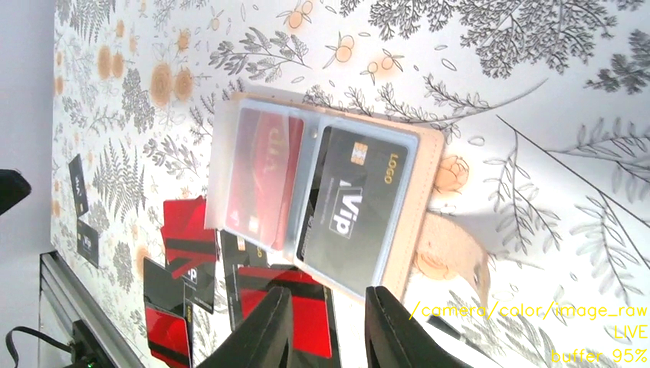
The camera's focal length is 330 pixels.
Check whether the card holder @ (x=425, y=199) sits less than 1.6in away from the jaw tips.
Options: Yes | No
No
